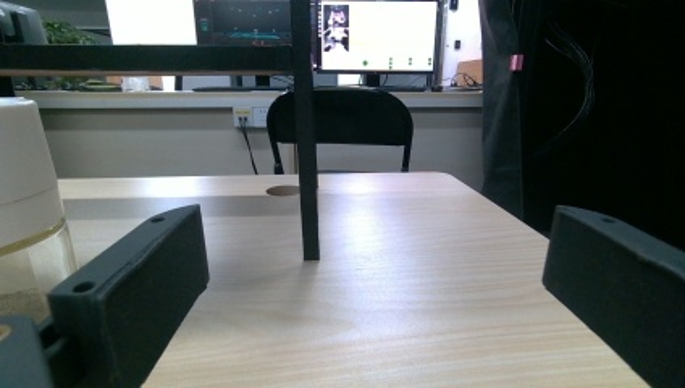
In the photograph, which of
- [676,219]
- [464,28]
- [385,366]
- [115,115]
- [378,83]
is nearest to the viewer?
[385,366]

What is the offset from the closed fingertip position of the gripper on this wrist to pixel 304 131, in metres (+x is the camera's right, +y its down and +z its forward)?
(-0.030, -0.045, 0.091)

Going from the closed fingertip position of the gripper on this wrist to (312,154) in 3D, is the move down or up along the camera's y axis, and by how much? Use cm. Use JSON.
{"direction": "up", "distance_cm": 3.2}

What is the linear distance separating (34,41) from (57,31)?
102.49 inches

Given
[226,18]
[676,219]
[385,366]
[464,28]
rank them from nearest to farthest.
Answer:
[385,366]
[676,219]
[226,18]
[464,28]

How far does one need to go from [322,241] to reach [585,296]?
24.2 cm

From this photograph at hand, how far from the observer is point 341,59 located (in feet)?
5.649

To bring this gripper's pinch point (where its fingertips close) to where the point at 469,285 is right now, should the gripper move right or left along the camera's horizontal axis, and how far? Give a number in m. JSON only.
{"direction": "right", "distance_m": 0.082}

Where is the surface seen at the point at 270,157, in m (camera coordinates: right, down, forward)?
(-0.294, -0.158, 1.488)

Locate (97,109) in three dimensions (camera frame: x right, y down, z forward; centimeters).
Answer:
(-95.9, -34.0, 137.8)

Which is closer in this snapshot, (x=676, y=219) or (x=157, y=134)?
(x=676, y=219)

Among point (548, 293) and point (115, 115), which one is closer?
point (548, 293)

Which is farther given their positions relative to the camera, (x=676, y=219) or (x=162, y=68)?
(x=676, y=219)

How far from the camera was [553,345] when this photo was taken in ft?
0.623

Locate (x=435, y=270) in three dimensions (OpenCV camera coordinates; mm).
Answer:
(72, 58, 266)

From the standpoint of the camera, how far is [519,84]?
1208mm

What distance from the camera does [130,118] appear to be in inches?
55.14

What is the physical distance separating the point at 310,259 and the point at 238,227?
4.03 inches

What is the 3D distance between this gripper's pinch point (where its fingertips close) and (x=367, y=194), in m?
0.341

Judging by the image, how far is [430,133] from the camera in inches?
58.12

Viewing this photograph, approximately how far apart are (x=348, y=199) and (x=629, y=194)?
3.754 ft

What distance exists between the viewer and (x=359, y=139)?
1041 millimetres

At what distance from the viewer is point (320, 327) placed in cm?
20.2

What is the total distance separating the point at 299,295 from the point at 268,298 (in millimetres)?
20

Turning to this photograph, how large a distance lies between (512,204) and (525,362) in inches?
48.24

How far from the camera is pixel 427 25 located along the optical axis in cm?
167.7

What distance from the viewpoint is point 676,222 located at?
42.06 inches
